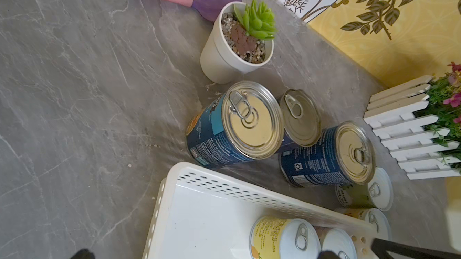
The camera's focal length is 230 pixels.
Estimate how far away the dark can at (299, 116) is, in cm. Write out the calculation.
True size ≈ 7.5 cm
Endpoints: (299, 146), (300, 89)
Apparent size = √((300 − 299)² + (146 − 89)²) = 57 px
Depth = focal length × true size / apparent size = 230 × 7.5 / 57 = 30.3 cm
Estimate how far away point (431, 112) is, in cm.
46.3
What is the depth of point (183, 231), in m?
0.305
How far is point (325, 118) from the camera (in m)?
0.493
